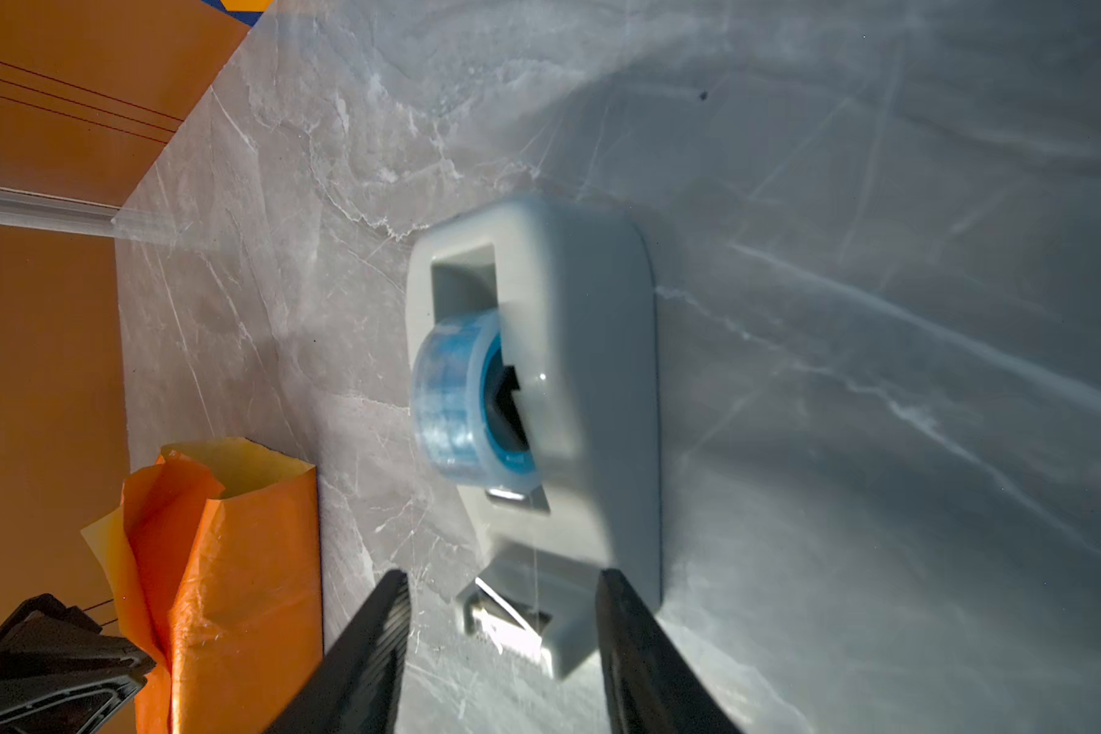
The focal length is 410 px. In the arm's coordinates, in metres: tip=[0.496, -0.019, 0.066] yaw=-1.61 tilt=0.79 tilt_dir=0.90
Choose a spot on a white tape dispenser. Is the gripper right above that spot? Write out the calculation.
White tape dispenser: pixel (588, 355)
Spot straight below the gripper: (559, 553)
Gap right in the image ≈ 0.012 m
Gap up in the image ≈ 0.052 m
Image right, in the arm's axes = (cos(yaw), sin(yaw)) = (cos(-1.61), sin(-1.61)) = (-0.039, -0.999)
Image up, in the arm's axes = (-sin(yaw), cos(yaw)) = (0.999, -0.039)
Move = gap right × image right + gap up × image up = 0.012 × (-0.039, -0.999) + 0.052 × (0.999, -0.039) = (0.051, -0.014) m
Target = tip + move = (0.496, -0.019) + (0.051, -0.014) = (0.547, -0.033) m
Length of the move = √(0.051² + (-0.014)²) = 0.053 m
Lined up (within 0.02 m)? 0.053 ≥ 0.02, so no
